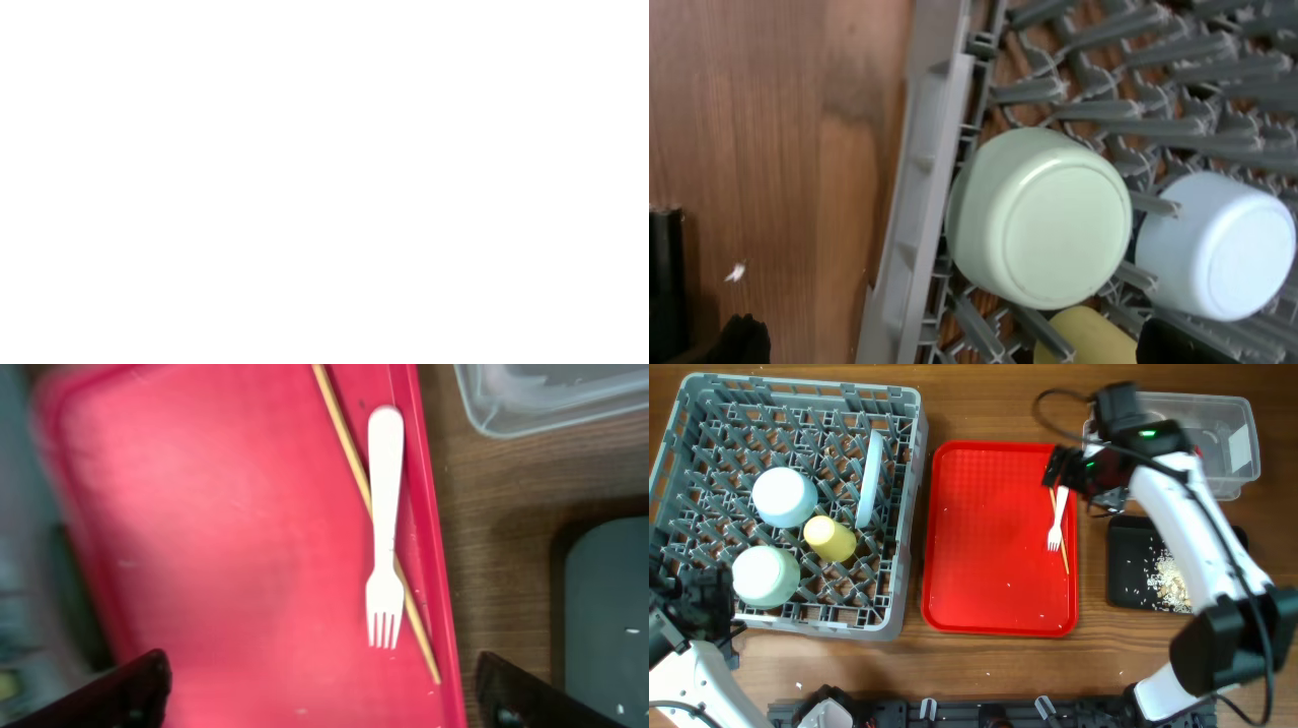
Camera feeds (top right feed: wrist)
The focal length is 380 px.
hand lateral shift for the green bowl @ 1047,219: Right 5.1 cm
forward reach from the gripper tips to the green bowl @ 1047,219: 11.1 cm
